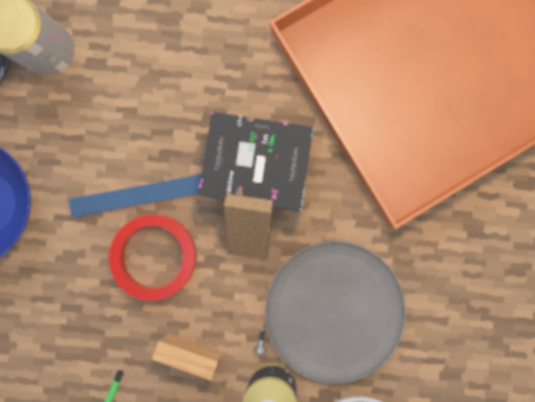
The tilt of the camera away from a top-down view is 3°.
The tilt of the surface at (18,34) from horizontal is 0°.
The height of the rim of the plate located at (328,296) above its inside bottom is 12mm.
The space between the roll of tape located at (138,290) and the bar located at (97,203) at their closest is 15mm.
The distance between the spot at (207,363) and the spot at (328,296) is 165mm.
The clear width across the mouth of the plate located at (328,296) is 167mm.
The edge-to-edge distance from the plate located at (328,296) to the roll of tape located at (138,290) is 95mm.
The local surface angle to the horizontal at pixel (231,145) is 0°.
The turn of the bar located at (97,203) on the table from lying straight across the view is 10°.
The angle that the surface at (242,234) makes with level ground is 63°.
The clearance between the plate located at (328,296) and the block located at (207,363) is 61mm.
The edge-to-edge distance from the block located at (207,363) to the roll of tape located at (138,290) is 44mm.
